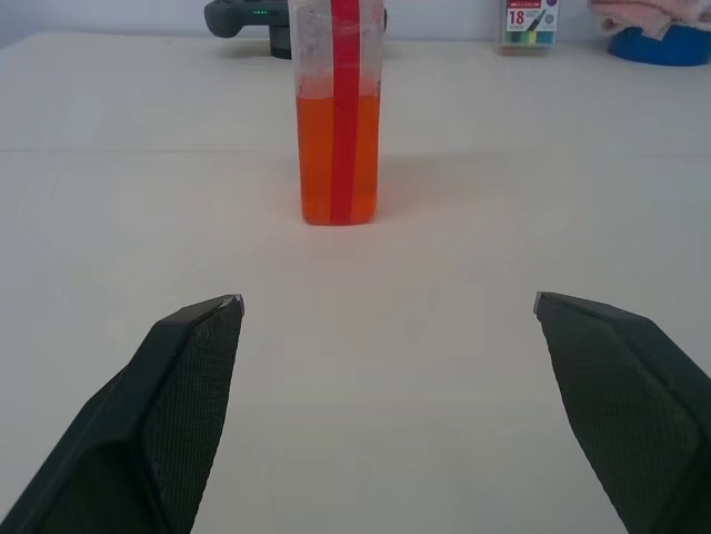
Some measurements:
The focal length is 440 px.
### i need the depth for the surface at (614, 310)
0.081 m

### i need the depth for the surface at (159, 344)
0.071 m

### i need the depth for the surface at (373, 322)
0.187 m

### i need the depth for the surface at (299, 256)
0.226 m

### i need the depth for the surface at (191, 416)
0.071 m

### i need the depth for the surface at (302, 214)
0.250 m

